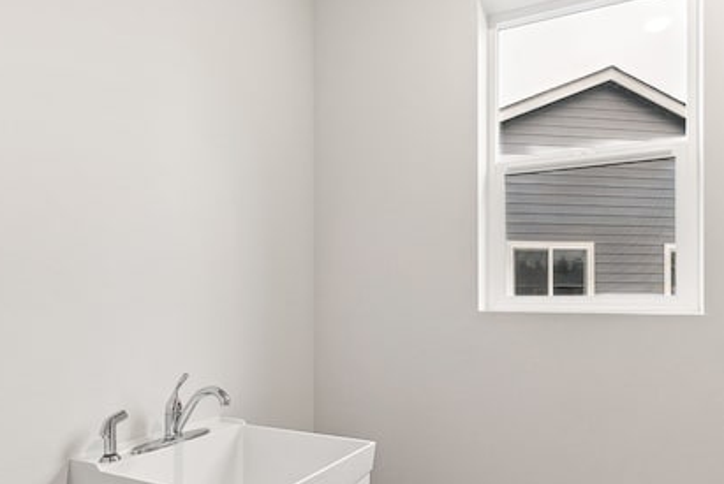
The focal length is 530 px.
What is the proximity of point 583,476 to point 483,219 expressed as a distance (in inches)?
35.8

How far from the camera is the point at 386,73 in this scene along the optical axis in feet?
6.65

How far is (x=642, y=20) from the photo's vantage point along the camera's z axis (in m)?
1.75

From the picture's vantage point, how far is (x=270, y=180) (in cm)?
196

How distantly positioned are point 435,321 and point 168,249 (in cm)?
90

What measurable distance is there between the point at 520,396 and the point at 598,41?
124cm

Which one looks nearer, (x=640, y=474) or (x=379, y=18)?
(x=640, y=474)

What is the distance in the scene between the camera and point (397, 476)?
186 cm

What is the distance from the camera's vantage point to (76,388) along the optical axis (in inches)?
49.9

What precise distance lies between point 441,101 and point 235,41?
2.37 ft

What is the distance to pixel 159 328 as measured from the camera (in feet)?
4.86

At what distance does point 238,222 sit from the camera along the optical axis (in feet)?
5.90

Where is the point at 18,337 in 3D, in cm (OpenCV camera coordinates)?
(-72, 21, 116)

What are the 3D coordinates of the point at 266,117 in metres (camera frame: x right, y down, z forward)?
(-0.33, -0.44, 1.96)

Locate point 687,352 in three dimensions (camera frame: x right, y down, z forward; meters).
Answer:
(0.94, 0.32, 1.44)

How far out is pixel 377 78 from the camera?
6.71ft

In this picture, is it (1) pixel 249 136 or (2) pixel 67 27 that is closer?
(2) pixel 67 27

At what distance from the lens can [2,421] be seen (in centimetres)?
112

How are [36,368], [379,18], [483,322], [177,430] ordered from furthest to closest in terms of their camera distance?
1. [379,18]
2. [483,322]
3. [177,430]
4. [36,368]

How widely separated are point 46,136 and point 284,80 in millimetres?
978

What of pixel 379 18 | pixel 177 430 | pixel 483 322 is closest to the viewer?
pixel 177 430

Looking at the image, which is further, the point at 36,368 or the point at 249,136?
the point at 249,136

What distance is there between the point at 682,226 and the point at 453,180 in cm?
75
